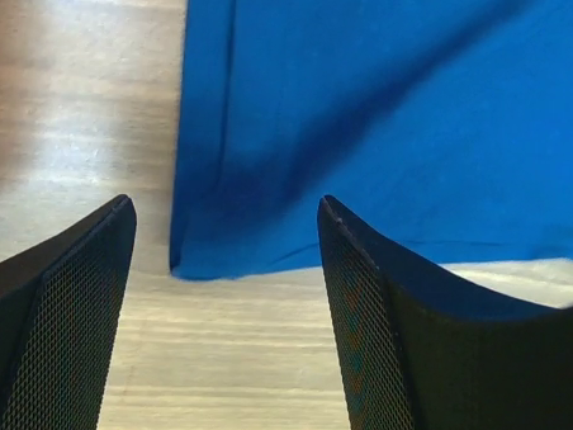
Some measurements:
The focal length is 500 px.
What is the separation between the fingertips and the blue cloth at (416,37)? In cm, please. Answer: About 9.5 cm
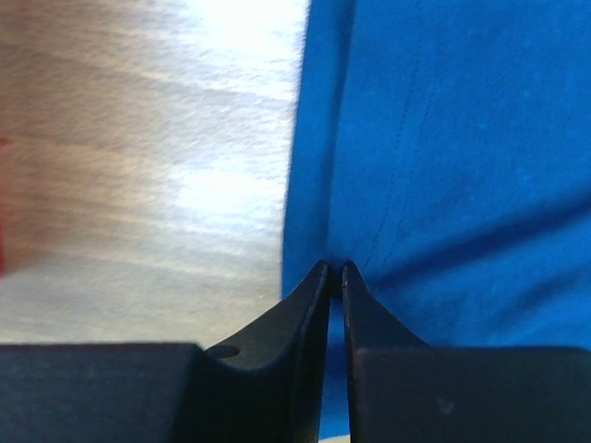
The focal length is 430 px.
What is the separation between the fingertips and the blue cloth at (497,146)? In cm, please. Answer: About 6.8 cm
